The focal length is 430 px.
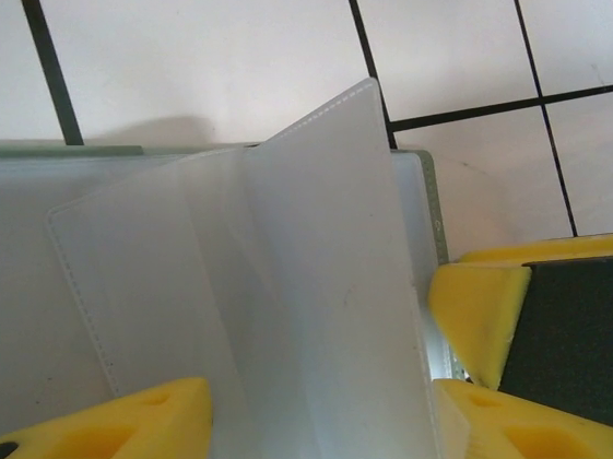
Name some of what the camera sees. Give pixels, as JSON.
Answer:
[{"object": "milky plastic leaf", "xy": [326, 249]}]

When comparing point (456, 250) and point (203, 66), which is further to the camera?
point (456, 250)

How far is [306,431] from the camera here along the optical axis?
115 mm

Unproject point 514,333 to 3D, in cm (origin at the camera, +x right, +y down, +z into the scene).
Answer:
(4.9, 2.5, 10.1)

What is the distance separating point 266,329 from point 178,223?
35mm

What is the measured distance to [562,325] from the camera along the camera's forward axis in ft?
0.31

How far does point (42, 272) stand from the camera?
3.74 inches

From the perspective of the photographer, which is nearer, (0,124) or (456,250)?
(0,124)

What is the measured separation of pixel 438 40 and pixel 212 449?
0.17m

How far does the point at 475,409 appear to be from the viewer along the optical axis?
0.244ft

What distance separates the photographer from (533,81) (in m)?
0.20

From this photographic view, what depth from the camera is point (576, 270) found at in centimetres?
9.3

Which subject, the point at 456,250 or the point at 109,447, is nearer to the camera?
the point at 109,447

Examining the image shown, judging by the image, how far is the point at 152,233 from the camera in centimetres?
10.3

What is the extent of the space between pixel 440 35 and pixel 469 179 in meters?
0.06

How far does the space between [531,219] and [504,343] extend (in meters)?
0.11

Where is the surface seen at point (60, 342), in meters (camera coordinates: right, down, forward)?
(-0.054, 0.025, 0.094)

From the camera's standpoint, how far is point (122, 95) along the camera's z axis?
113 millimetres
